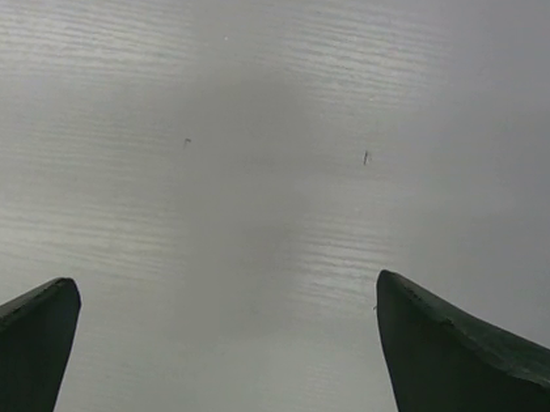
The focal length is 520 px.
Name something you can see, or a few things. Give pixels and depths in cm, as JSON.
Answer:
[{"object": "bench", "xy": [241, 100], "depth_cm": 25.5}]

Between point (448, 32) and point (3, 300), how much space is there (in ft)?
0.895

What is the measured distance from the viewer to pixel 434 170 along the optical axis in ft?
0.854

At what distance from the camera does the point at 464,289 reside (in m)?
0.274

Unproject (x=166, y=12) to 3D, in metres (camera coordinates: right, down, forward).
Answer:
(-0.052, -0.093, 0.247)

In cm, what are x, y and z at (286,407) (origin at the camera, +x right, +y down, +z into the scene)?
(0.6, 11.5, 29.2)

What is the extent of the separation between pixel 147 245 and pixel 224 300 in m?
0.051

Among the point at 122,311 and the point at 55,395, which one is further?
the point at 122,311

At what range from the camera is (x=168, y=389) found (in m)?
0.292

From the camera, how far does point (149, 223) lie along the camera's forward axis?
0.886 feet

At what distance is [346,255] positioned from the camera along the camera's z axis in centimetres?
27.1

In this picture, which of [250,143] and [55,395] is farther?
[250,143]

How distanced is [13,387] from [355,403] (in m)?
0.224

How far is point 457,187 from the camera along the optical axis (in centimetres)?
26.2

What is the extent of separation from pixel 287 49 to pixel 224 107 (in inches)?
1.62

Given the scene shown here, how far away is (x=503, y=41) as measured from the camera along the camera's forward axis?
0.808ft

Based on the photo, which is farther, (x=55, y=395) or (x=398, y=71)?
(x=398, y=71)

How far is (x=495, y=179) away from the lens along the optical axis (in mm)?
260
